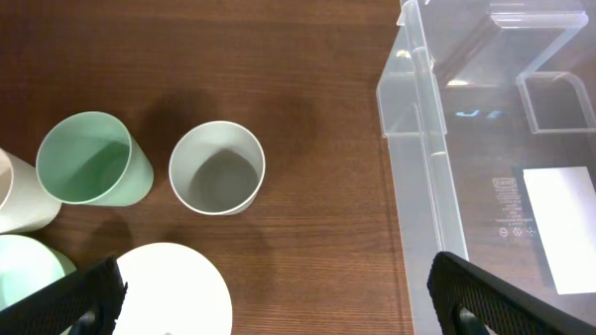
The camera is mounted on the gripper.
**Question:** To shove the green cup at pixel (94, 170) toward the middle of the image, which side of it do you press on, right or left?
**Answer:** left

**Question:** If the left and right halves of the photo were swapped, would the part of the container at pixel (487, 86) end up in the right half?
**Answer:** no

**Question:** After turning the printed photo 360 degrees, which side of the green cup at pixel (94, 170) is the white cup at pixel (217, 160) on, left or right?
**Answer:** right

